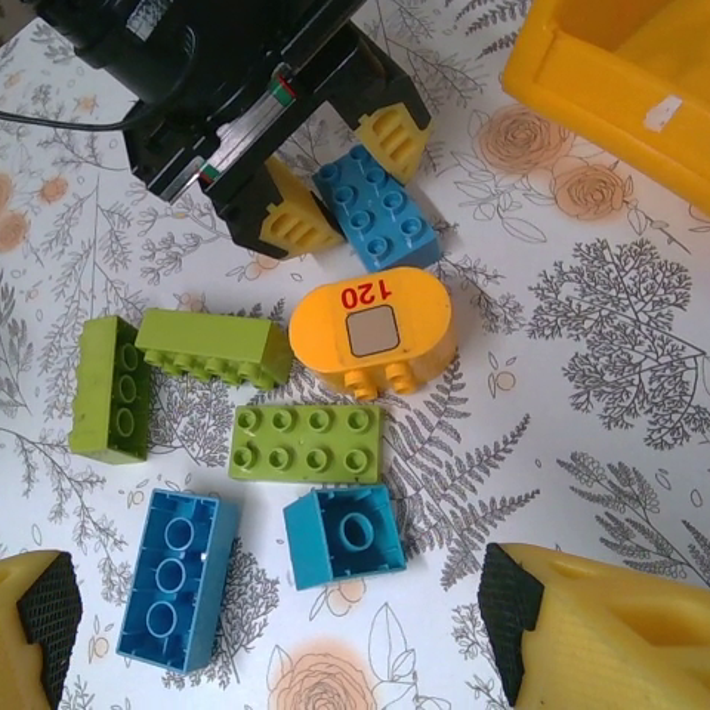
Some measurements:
the green brick at column 292, row 444 width, estimated ... 3 centimeters
the green brick at column 292, row 444 longest visible dimension ... 6 centimeters
